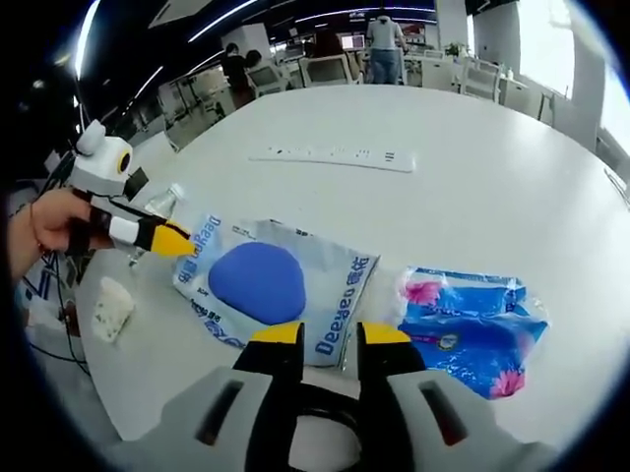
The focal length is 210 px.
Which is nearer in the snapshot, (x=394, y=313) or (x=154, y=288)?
(x=394, y=313)

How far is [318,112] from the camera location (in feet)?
1.604

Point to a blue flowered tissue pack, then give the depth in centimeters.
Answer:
(472, 320), 10.5 centimeters

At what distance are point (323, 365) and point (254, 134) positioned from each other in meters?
0.515

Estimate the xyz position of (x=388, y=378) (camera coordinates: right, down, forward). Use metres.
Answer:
(0.021, 0.052, 0.056)

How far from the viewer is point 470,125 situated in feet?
1.154

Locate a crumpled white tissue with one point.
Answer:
(110,310)

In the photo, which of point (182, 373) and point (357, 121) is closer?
point (182, 373)

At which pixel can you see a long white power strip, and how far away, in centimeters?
(335,154), 32.2 centimeters

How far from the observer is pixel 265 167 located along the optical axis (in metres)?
0.337

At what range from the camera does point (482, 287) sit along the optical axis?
139mm

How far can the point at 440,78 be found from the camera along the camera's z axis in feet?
6.176

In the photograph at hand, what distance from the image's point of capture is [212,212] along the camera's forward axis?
284 millimetres

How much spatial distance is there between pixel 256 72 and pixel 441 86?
2.435m

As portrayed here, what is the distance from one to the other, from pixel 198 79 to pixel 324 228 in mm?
5492

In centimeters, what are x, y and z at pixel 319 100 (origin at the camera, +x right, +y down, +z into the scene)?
(-2.3, -41.0, 57.9)

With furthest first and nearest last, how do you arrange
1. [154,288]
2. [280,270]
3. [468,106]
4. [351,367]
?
[468,106]
[154,288]
[280,270]
[351,367]

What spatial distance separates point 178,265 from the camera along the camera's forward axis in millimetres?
196

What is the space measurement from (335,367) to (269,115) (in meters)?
0.657

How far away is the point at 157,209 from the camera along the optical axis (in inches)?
10.36
